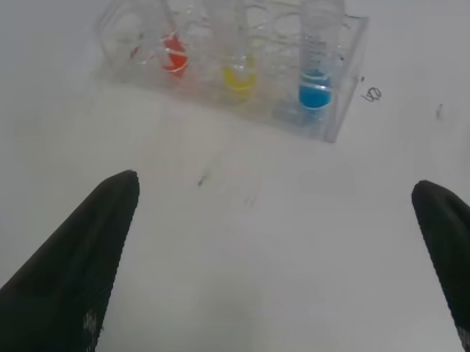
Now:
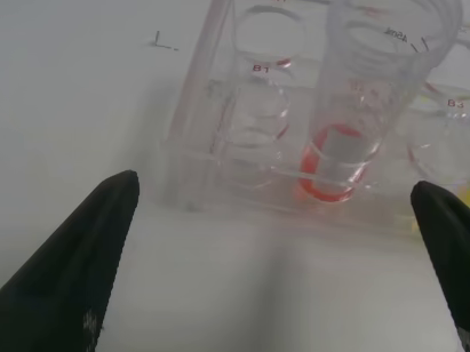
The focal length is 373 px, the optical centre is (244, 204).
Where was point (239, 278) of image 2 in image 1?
[147, 104]
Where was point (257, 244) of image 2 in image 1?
[160, 92]
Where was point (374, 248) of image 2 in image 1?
[212, 98]
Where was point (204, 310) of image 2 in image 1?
[128, 115]
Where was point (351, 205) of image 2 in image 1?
[208, 80]
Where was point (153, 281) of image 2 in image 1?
[110, 102]
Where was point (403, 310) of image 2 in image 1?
[215, 124]
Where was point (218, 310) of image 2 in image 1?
[134, 115]
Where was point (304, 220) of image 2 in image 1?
[184, 84]
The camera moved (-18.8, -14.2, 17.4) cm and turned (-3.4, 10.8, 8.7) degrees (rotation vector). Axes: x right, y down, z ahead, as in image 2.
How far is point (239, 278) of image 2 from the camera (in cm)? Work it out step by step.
Match in image 1: (147, 104)
Lens distortion: small
Corrected for the turn = (147, 104) rotated by (3.4, -10.8, -8.7) degrees = (47, 94)
Parallax in x = 47 - 239 = -192 px
Pixels from centre = 47 - 244 = -197 px
Depth = (focal length × move right - pixels from centre × move ahead) / parallax = (373 × (-18.8) - (-197) × 17.4) / (-192) = (-7012.4 - (-3427.8)) / (-192) = -3584.6 / (-192) = 18.7 cm
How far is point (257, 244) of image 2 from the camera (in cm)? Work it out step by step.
Match in image 1: (160, 92)
Lens distortion: small
Corrected for the turn = (160, 92) rotated by (3.4, -10.8, -8.7) degrees = (60, 80)
Parallax in x = 60 - 257 = -197 px
Pixels from centre = 60 - 244 = -184 px
Depth = (focal length × move right - pixels from centre × move ahead) / parallax = (373 × (-18.8) - (-184) × 17.4) / (-197) = (-7012.4 - (-3201.6)) / (-197) = -3810.8 / (-197) = 19.3 cm
